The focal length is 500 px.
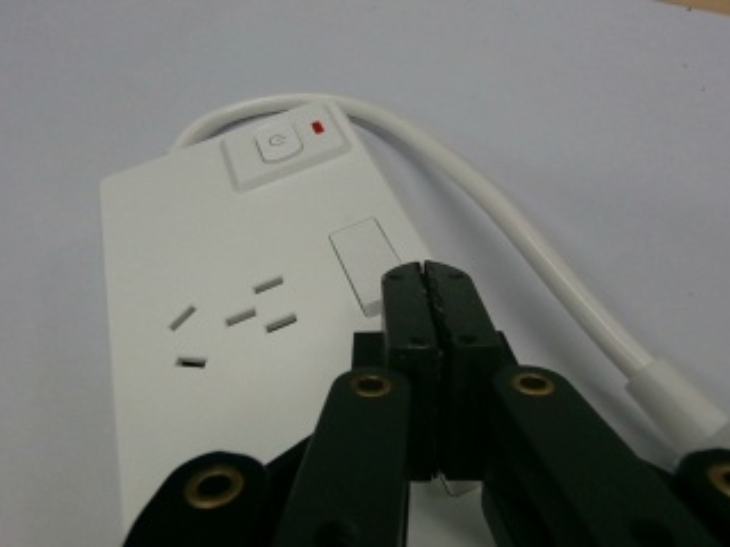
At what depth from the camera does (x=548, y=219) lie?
0.159 meters

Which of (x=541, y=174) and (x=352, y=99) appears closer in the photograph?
(x=541, y=174)

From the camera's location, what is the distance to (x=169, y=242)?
14.4 centimetres

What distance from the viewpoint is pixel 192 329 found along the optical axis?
0.125 meters

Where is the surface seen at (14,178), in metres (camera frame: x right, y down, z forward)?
(-0.150, -0.041, 0.216)

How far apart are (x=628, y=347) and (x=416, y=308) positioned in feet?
0.176

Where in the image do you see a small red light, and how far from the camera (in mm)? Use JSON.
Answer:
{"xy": [320, 128], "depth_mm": 161}

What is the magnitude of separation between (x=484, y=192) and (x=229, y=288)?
0.252 ft

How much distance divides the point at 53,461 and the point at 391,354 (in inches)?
4.50

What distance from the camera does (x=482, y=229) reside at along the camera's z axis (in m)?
0.161

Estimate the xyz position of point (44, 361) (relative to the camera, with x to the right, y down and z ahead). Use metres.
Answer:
(-0.100, 0.027, 0.157)

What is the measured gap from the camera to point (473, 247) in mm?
157

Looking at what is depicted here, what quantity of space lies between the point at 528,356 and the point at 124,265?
0.377ft

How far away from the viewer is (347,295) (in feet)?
0.404

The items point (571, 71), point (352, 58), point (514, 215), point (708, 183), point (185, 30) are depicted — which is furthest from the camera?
point (185, 30)

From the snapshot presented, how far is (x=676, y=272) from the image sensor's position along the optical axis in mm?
140

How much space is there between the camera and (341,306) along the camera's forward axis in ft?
0.398

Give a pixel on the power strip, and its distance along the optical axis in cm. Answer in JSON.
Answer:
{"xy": [229, 343], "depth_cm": 12.0}

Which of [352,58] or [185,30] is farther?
[185,30]
